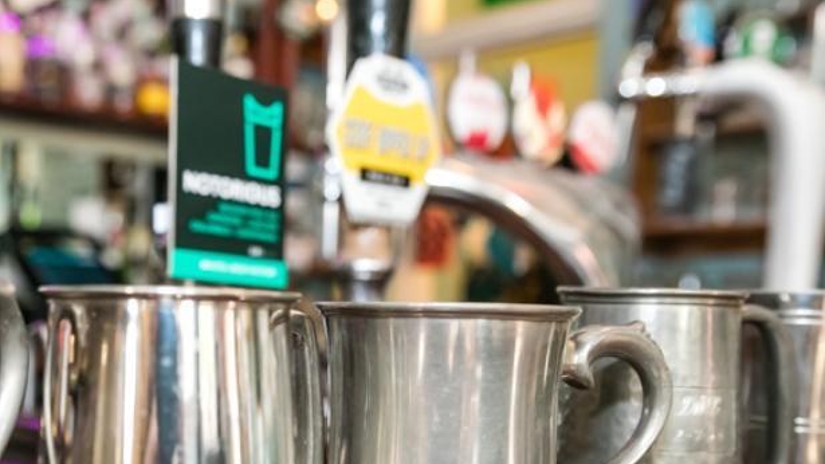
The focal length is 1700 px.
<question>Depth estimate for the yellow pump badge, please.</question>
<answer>828 millimetres</answer>
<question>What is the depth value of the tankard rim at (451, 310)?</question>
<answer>595 millimetres</answer>
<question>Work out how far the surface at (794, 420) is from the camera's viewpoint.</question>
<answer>761 millimetres</answer>
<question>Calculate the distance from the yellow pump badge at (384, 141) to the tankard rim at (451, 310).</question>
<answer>251 millimetres</answer>
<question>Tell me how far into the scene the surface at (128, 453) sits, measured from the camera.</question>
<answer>543 millimetres</answer>
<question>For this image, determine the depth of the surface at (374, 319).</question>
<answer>608 millimetres</answer>
